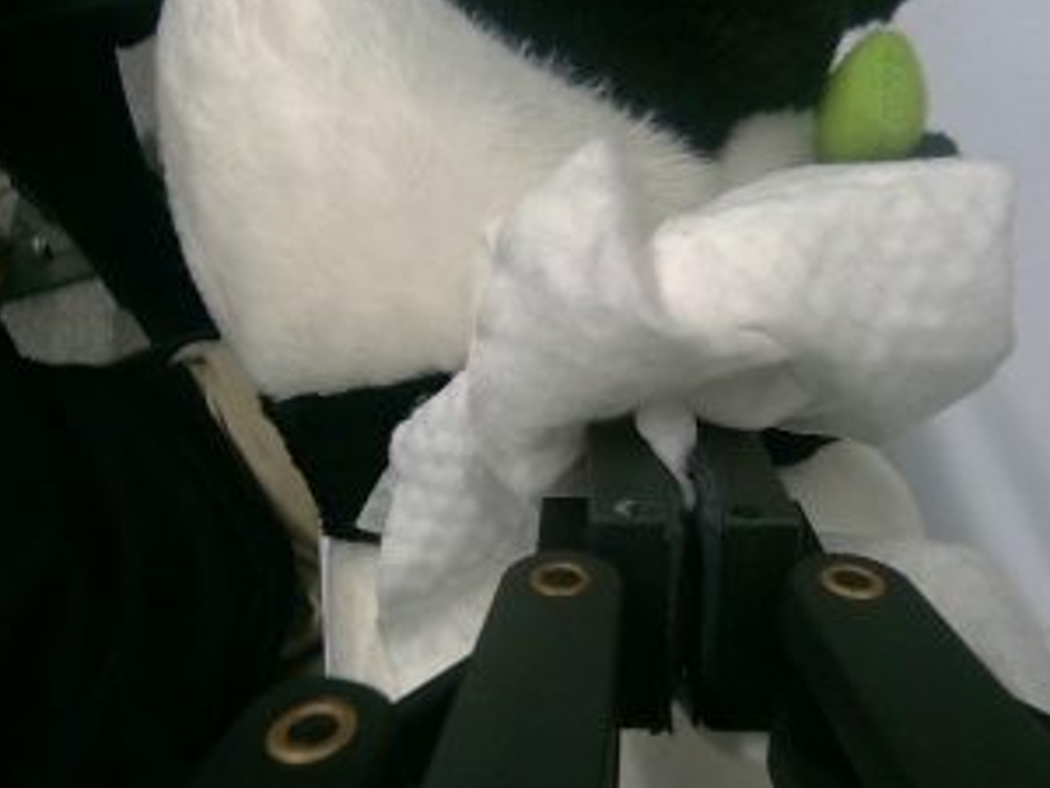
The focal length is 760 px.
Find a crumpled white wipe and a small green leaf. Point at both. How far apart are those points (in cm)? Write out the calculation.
Crumpled white wipe: at (754, 295), depth ~ 8.6 cm
Small green leaf: at (873, 96), depth ~ 9.2 cm
Offset in the image plane ~ 3.0 cm
Depth offset = 9.2 - 8.6 = 0.6 cm
Straight-line distance = sqrt(offset in the image plane**2 + depth offset**2) = sqrt(3.0**2 + 0.6**2) = 3.1 cm
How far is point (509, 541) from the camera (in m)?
0.113
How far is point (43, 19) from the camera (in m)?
0.364
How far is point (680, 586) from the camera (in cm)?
8.2
